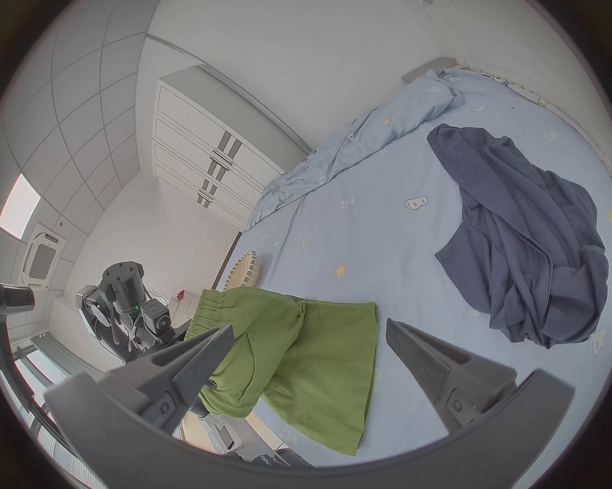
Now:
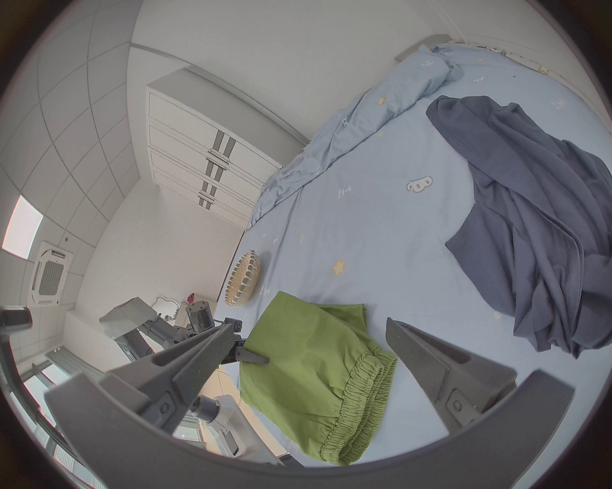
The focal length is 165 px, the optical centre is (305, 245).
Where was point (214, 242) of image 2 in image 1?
[208, 241]
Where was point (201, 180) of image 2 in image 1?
[202, 178]
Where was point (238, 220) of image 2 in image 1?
[236, 221]
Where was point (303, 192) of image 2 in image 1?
[306, 200]
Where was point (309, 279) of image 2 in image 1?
[311, 281]
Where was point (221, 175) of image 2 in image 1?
[223, 175]
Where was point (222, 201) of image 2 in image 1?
[221, 200]
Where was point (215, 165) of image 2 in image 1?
[218, 165]
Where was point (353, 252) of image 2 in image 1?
[354, 258]
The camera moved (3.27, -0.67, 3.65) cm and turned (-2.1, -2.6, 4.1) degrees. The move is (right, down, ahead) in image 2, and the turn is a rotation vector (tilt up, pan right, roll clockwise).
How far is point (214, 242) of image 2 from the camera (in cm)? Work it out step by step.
In image 1: (208, 241)
Lens distortion: too large to triangulate
Depth ≈ 333.0 cm
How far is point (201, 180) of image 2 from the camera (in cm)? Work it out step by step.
In image 1: (202, 178)
Lens distortion: too large to triangulate
Depth ≈ 172.9 cm
